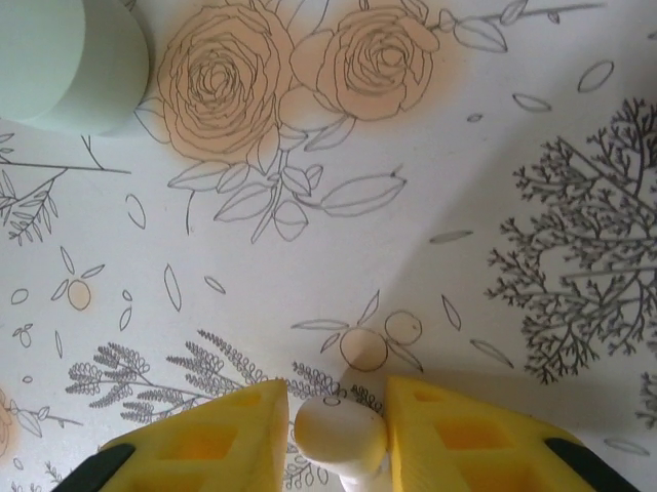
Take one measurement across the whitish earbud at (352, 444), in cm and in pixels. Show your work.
Real size ≈ 2.0 cm
Endpoints: (296, 444), (387, 444)
Size in pixels = 387 − 296 = 91 px
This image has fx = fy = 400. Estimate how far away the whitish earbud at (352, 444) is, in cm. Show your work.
Depth = focal length × real size / size in pixels = 400 × 2.0 / 91 = 8.8 cm
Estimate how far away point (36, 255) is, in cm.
12.7
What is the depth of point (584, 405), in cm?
8.2
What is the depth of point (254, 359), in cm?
10.5
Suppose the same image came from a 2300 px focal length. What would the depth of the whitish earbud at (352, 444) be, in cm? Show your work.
Depth = focal length × real size / size in pixels = 2300 × 2.0 / 91 = 50.5 cm
